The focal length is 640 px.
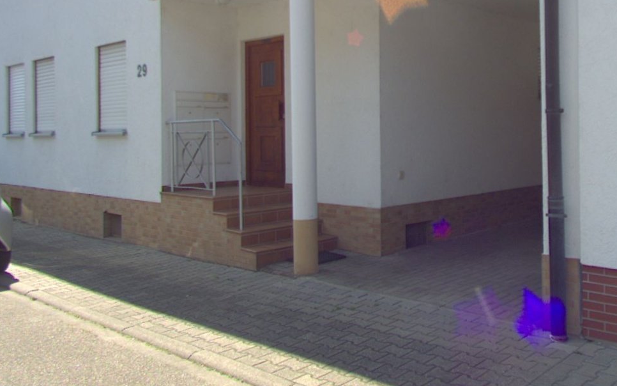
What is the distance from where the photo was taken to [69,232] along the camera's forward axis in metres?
10.7

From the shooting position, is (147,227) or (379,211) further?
(147,227)

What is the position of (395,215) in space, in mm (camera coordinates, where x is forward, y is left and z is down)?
(7480, -1036, 250)

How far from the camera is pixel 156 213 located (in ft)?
28.4

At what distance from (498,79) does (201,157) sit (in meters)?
4.28

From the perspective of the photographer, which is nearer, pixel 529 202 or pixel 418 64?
pixel 418 64

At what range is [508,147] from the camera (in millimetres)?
9113

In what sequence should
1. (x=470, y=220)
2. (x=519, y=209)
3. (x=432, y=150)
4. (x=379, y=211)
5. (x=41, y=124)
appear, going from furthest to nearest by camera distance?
(x=41, y=124) → (x=519, y=209) → (x=470, y=220) → (x=432, y=150) → (x=379, y=211)

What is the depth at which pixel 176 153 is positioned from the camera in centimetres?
867

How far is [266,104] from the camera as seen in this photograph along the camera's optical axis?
8.95m

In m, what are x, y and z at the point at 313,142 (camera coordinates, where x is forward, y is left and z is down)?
(6.59, -0.07, -0.51)

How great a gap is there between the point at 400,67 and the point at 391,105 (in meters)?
0.49

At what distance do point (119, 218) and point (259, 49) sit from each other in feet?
10.3

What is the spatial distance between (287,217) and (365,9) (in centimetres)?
266

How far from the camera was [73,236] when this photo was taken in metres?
10.5

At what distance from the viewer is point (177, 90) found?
8.60 meters

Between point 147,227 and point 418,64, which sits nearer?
point 418,64

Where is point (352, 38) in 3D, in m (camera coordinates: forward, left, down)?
(7.47, -0.53, -1.78)

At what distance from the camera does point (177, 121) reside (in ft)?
28.4

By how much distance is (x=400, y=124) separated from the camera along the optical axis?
7464 millimetres

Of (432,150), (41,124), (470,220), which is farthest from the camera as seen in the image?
(41,124)

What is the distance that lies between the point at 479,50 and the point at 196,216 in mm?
4339

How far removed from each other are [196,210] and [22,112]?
5978 millimetres
